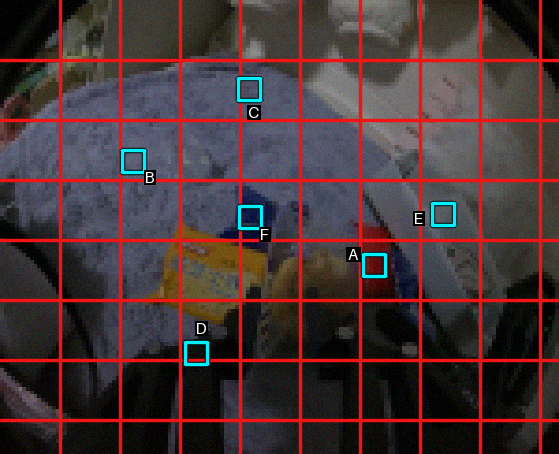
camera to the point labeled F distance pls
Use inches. Looks like 8.0 in.
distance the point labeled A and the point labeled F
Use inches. I'd say 6.0 in.
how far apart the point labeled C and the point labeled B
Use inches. Looks like 10.0 in.
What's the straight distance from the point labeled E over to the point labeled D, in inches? Approximately 15.4 in.
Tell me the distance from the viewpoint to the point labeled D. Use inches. 2.5 in.
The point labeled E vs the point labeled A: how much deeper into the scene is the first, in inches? The point labeled E is farther by 2.2 in.
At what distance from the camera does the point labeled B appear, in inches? 7.4 in or so.
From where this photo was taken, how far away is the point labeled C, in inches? It's about 12.7 in away.
